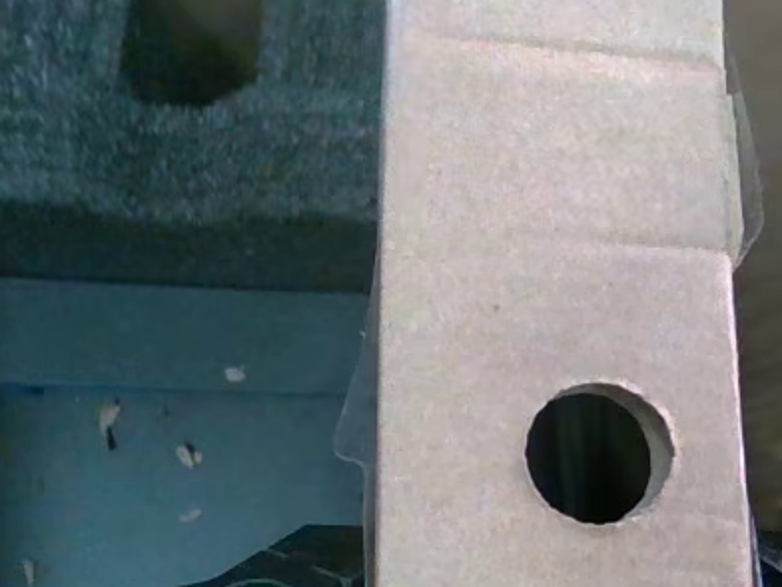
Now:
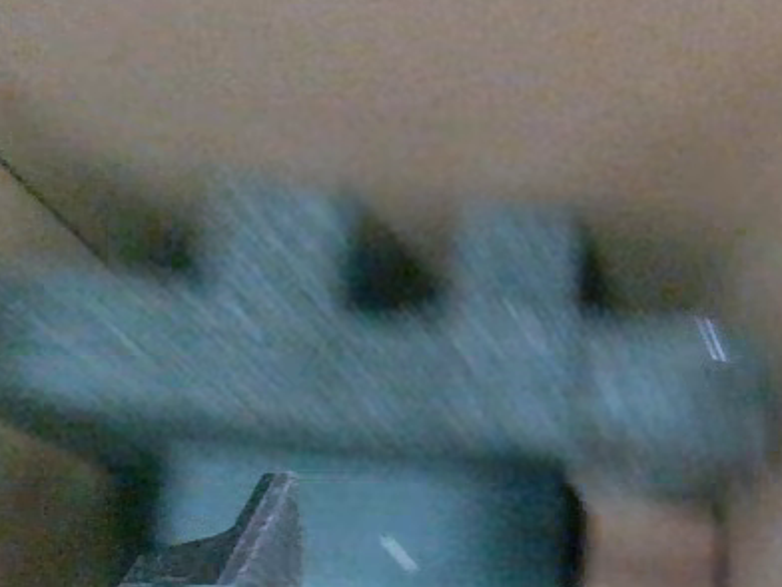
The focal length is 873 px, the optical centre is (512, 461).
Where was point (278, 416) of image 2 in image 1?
[69, 203]
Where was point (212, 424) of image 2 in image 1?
[3, 220]
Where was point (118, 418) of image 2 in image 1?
out of view
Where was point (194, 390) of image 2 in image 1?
out of view
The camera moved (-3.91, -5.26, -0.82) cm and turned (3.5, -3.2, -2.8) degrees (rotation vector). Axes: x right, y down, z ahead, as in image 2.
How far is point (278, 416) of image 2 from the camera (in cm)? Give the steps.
In image 1: (69, 203)
Lens distortion: small
Corrected for the turn = (69, 203) rotated by (-3.5, 3.2, 2.8) degrees = (146, 247)
Disparity in y = 247 - 416 = -169 px
Pixels from centre = 247 - 461 = -214 px
Depth = (focal length * move down - pixels from centre * move ahead) / disparity = (873 * (-5.26) - (-214) * (-0.82)) / (-169) = (-4591.98 - 175.48) / (-169) = -4767.46 / (-169) = 28.2 cm
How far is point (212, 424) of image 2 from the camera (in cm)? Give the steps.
In image 1: (3, 220)
Lens distortion: small
Corrected for the turn = (3, 220) rotated by (-3.5, 3.2, 2.8) degrees = (84, 261)
Disparity in y = 261 - 424 = -163 px
Pixels from centre = 261 - 461 = -200 px
Depth = (focal length * move down - pixels from centre * move ahead) / disparity = (873 * (-5.26) - (-200) * (-0.82)) / (-163) = (-4591.98 - 164) / (-163) = -4755.98 / (-163) = 29.2 cm
